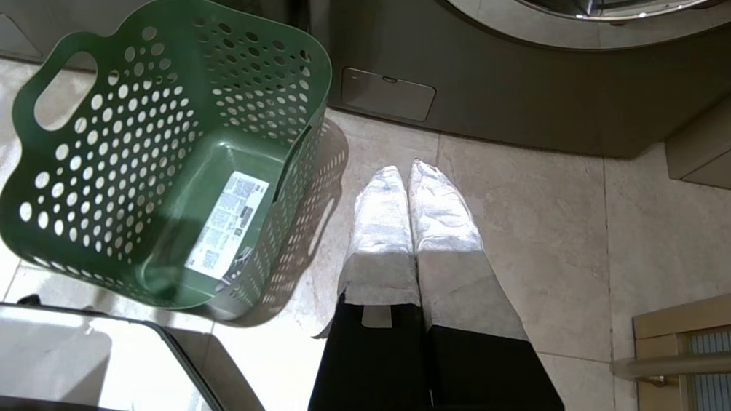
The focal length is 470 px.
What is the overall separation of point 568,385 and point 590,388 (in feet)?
0.126

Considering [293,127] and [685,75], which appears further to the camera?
[293,127]

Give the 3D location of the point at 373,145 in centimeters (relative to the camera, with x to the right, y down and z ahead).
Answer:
(1.5, -11.9, 92.0)

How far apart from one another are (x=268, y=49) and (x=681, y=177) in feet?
2.635

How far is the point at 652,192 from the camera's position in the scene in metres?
0.912

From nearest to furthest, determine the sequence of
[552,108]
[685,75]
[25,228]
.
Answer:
1. [25,228]
2. [685,75]
3. [552,108]

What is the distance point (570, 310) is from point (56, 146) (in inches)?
32.21

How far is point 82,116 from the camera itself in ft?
1.916

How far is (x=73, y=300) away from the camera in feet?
2.551

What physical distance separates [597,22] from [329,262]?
0.541 m

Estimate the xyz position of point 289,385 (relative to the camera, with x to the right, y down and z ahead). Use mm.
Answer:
(-120, 282, 750)

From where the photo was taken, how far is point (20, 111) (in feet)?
1.636

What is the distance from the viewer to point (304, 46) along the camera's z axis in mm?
640

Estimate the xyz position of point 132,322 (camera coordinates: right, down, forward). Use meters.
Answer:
(-0.259, 0.130, 0.529)

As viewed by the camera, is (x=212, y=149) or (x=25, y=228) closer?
(x=25, y=228)

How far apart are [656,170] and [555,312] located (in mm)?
363

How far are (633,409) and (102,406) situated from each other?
2.563ft

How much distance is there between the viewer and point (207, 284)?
0.799 metres

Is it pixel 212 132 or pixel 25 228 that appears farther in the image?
pixel 212 132

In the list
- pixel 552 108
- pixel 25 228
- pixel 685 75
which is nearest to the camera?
pixel 25 228

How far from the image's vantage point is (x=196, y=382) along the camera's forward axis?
0.517 meters

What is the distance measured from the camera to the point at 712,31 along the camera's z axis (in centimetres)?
58.5

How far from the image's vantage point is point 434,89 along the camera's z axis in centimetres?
80.7
